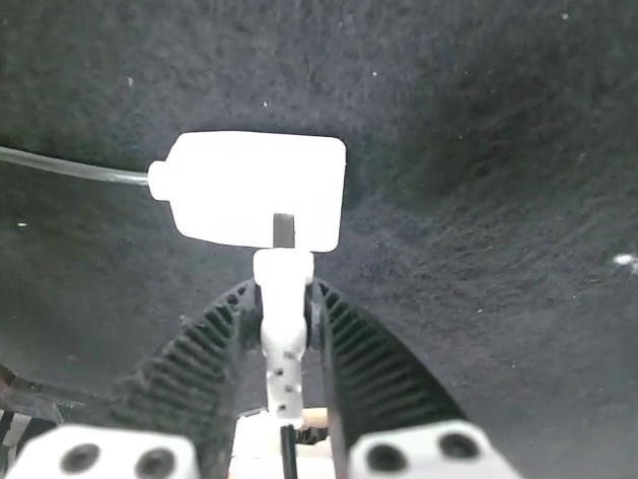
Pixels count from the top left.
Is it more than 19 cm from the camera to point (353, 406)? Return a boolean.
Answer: False
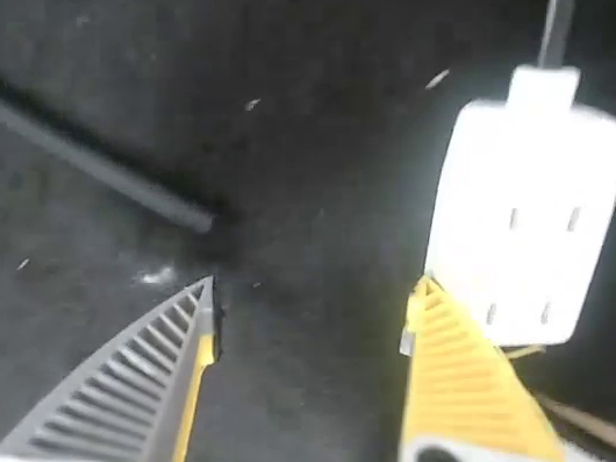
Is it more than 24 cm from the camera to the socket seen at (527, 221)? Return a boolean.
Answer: False
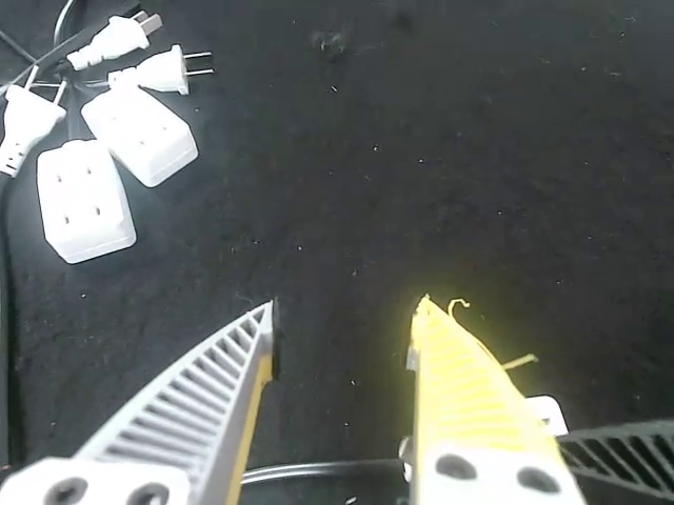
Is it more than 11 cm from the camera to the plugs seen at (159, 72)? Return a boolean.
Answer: True
